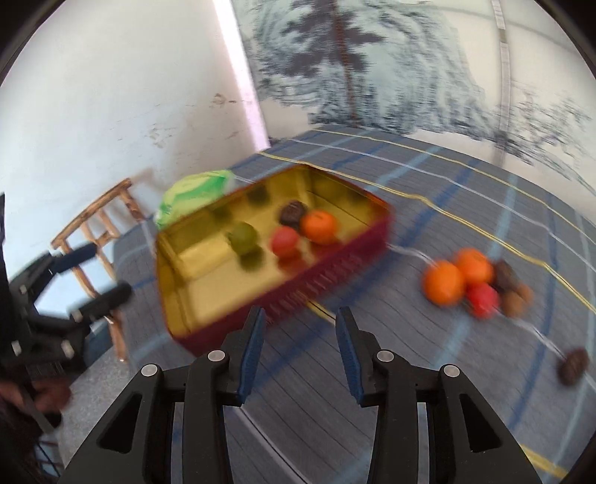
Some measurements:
| viewer distance to the spot at [136, 353] | 19 centimeters |
| the spot at [310, 274] to the spot at [136, 353] dist | 21 centimeters |
| range the spot at [421, 414] to the spot at [466, 175] | 42 centimeters |
| the spot at [421, 414] depth value | 12 centimeters |
